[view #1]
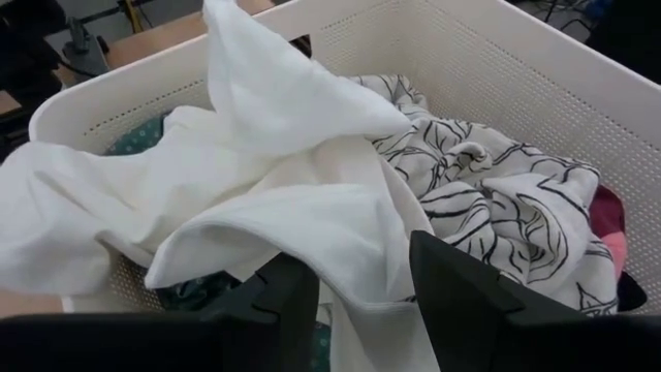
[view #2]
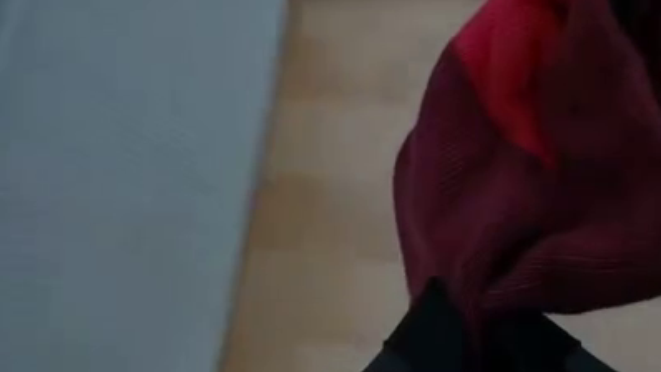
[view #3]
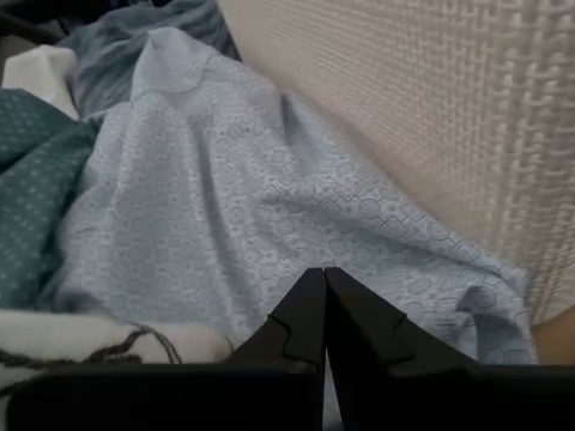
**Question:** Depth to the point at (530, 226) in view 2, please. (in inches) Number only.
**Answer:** 3.6

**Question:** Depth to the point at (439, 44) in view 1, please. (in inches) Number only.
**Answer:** 11.1

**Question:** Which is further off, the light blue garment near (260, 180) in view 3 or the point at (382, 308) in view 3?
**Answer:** light blue garment near (260, 180) in view 3

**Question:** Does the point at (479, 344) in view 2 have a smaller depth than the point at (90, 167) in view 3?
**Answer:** yes

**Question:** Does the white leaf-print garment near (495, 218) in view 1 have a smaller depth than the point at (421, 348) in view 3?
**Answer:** no

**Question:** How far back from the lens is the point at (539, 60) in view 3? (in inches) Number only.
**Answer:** 3.6

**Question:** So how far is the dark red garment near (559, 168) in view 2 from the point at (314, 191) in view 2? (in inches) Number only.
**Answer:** 8.1

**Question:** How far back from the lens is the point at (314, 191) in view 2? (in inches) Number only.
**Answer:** 11.4

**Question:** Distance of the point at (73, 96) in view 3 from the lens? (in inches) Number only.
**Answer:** 18.7

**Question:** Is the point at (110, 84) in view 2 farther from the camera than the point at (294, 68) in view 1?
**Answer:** yes

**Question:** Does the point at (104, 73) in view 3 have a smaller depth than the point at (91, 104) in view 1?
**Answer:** no

